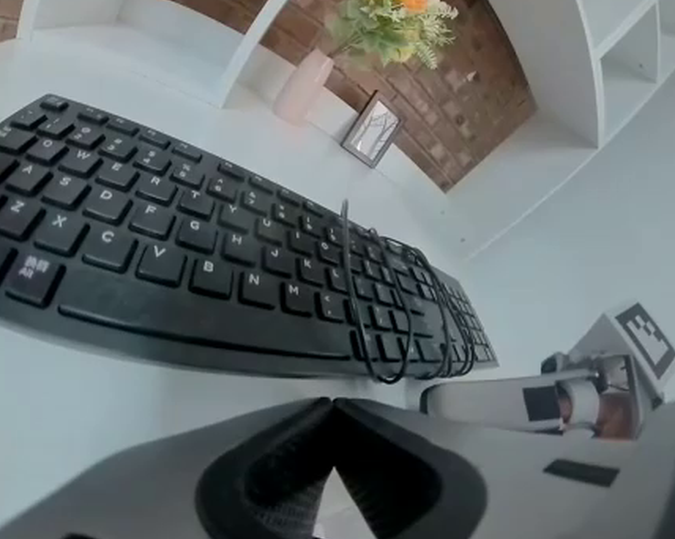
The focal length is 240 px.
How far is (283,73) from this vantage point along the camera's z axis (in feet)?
1.241

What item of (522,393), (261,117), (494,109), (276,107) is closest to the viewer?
(522,393)

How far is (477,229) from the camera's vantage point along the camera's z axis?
0.650 metres

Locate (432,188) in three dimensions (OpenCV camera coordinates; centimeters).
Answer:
(29.7, -25.4, 69.8)

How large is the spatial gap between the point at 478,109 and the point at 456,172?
0.234m

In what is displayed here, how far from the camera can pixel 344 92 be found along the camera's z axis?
50.3 cm

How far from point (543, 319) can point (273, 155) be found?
68.3 cm

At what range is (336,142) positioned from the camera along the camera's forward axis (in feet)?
1.640

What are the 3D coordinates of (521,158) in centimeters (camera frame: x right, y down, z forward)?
(53.6, -32.7, 56.6)

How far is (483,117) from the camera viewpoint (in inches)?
24.45

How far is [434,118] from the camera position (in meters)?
0.606

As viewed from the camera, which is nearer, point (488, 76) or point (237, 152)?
point (237, 152)

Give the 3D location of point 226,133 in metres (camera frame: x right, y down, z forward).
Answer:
(-0.114, -0.143, 0.215)

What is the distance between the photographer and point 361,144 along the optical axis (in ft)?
1.681

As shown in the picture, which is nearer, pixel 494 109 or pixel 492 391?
pixel 492 391

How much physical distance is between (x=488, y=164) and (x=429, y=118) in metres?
0.234

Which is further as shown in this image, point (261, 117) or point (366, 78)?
point (366, 78)

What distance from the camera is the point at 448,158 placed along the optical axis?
72.9 cm

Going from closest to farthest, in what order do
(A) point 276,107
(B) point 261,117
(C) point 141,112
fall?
(C) point 141,112
(B) point 261,117
(A) point 276,107

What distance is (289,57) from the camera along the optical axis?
0.412 m

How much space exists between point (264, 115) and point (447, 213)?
63.2cm

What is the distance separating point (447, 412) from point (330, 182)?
11.62 inches
